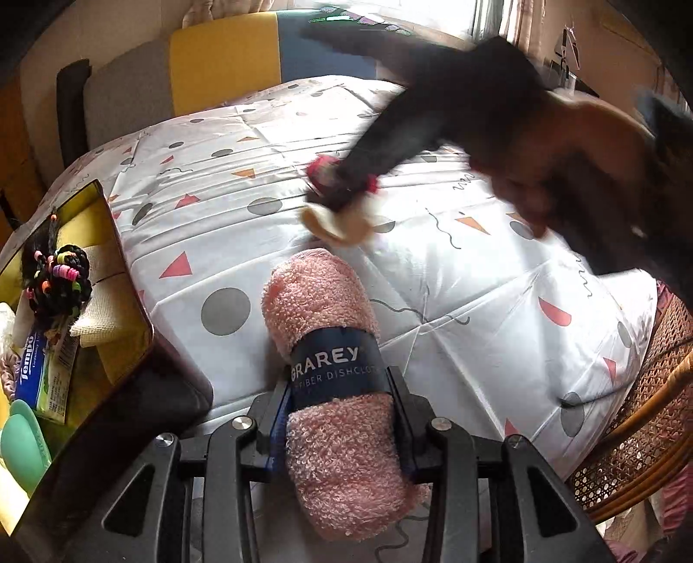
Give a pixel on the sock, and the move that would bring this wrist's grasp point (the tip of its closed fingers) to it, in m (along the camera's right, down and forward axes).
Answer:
[333, 217], offset (-0.005, -0.095, 0.051)

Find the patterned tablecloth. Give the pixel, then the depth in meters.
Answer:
(477, 303), 0.161 meters

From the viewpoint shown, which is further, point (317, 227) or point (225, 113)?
point (225, 113)

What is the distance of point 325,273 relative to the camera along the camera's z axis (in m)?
0.12

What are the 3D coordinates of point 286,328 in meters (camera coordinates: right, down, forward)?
(-0.022, 0.011, 0.108)

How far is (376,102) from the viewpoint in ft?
1.50

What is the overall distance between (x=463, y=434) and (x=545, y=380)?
0.11 metres

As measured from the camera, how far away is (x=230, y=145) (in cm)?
31.3

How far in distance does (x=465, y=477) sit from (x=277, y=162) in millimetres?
318

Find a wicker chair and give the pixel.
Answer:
(640, 433)

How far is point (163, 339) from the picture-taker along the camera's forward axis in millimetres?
79

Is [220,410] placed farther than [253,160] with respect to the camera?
No

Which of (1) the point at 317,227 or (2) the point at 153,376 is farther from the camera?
(1) the point at 317,227

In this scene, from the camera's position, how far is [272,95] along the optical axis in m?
0.56

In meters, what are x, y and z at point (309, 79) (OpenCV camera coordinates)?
(-0.094, -0.659, 0.580)

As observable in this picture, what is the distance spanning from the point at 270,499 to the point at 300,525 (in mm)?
17

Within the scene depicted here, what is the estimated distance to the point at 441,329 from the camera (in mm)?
147

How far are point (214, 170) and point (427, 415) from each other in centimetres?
31.8

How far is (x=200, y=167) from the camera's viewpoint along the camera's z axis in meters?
0.27

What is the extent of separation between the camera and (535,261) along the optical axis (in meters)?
0.20

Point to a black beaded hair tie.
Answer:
(59, 277)

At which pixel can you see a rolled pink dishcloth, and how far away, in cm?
(333, 380), 8.7 cm

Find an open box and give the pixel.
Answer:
[131, 295]
